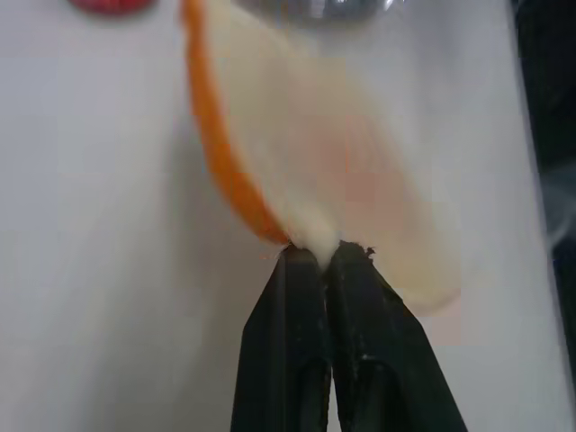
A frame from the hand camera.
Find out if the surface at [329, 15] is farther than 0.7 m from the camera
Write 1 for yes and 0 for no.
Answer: 0
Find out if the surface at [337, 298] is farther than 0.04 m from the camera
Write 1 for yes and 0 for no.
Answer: 1
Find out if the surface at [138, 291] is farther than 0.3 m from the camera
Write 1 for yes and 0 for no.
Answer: 0
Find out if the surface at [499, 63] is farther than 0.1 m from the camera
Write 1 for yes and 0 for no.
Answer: 1
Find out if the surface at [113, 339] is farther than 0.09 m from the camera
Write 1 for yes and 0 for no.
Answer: 1
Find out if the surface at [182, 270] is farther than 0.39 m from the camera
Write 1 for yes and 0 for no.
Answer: 0
